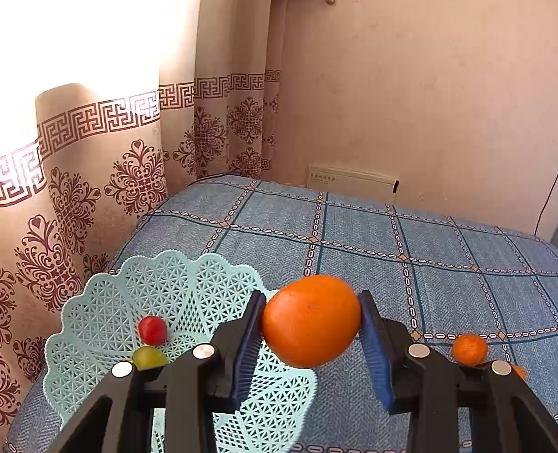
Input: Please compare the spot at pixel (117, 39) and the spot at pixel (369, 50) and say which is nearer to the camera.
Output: The spot at pixel (117, 39)
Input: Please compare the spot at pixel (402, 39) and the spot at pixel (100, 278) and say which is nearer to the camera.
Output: The spot at pixel (100, 278)
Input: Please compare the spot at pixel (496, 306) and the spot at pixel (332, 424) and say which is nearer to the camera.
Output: The spot at pixel (332, 424)
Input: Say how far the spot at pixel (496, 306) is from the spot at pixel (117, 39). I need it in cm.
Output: 65.5 cm
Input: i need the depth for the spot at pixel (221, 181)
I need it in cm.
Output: 51.7 cm
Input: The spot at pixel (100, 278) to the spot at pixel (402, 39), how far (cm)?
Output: 123.6 cm
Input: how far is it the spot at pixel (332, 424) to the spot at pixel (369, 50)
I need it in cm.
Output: 120.6 cm
